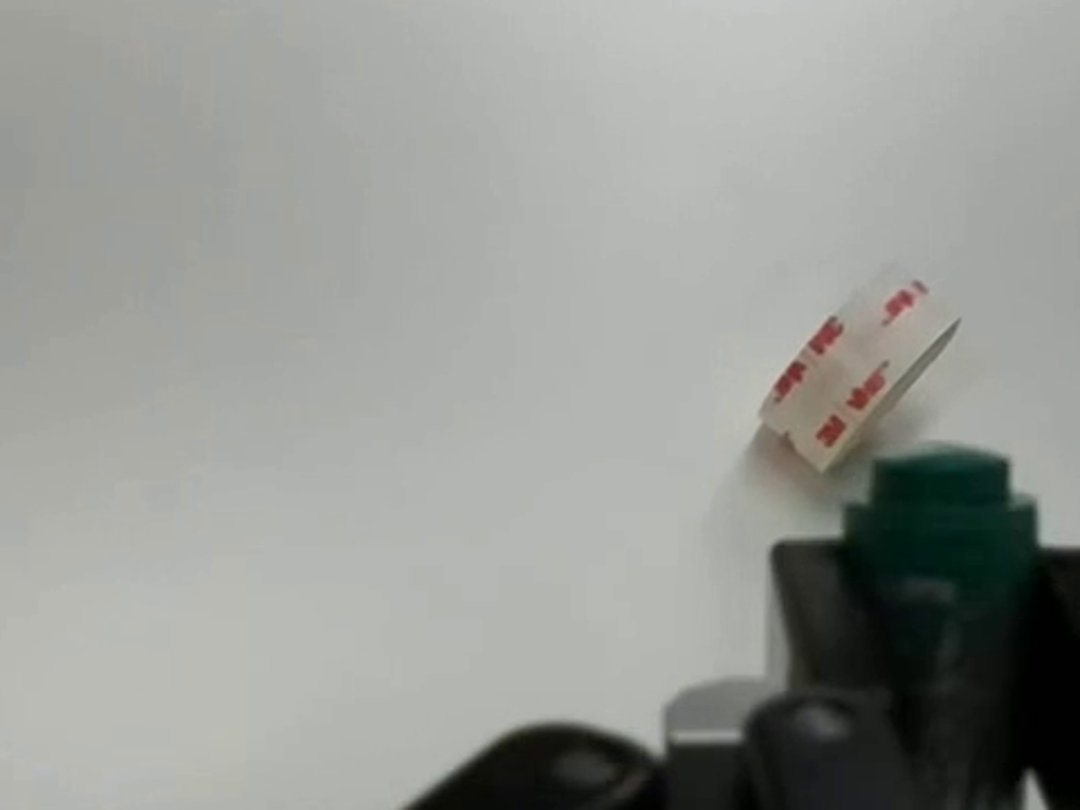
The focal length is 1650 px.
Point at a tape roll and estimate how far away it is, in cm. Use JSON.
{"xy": [876, 342], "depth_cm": 32.2}
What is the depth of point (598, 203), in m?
0.373
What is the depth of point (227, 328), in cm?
32.7
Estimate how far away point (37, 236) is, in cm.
32.4
